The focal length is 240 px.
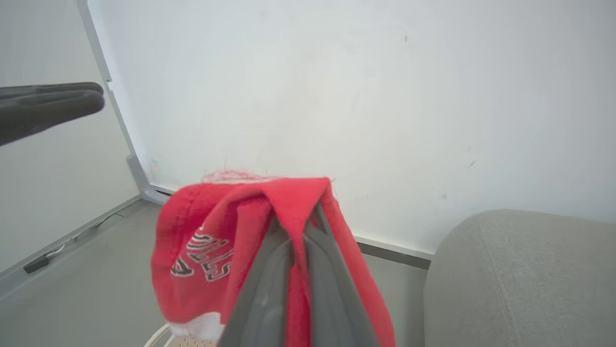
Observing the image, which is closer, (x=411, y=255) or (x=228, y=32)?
(x=228, y=32)

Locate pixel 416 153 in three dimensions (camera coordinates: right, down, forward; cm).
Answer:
(25.1, -8.8, 55.3)

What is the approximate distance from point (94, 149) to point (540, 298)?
114.0 cm

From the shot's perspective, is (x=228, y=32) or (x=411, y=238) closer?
(x=228, y=32)

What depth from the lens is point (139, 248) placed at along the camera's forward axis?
794 mm

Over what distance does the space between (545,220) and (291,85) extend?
57.5 cm

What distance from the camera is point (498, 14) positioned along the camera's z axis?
385mm

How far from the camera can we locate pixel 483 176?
521mm

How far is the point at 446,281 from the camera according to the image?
400 mm

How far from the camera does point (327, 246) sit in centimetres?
7.3

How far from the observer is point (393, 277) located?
68.0 centimetres

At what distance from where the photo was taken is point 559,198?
481 mm

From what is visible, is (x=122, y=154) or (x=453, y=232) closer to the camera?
(x=453, y=232)

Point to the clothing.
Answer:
(212, 231)

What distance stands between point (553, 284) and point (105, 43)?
1201 mm

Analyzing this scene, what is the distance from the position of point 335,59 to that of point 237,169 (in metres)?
0.46

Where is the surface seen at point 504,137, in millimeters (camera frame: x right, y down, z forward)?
(399, -110, 470)

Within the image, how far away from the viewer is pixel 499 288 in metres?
0.29
